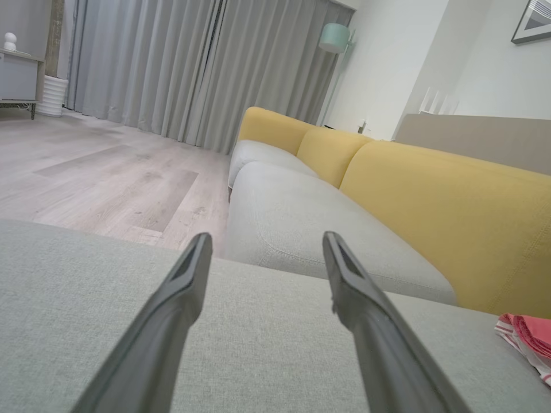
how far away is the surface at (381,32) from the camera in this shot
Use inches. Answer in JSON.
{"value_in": 97.8}
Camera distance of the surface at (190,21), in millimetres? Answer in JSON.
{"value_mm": 3129}
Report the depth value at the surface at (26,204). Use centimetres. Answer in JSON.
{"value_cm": 103.7}
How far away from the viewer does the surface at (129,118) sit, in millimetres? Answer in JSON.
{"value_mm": 3317}
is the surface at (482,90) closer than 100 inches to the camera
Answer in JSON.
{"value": true}
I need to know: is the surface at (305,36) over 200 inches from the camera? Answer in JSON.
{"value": false}
